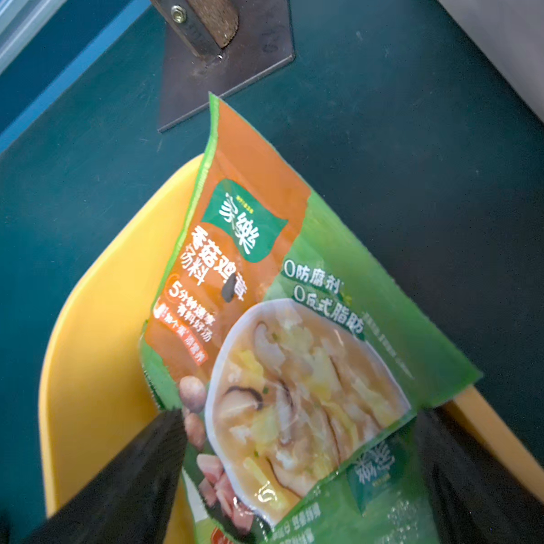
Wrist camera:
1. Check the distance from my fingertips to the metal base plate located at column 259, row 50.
around 0.272 metres
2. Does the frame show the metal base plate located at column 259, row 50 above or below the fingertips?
above
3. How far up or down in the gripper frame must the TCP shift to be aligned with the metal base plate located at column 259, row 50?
up: 0.119 metres
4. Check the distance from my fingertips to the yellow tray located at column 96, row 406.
around 0.140 metres
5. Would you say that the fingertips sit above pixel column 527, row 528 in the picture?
yes
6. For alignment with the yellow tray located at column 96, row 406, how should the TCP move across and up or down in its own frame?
left: 0.113 metres, then down: 0.060 metres
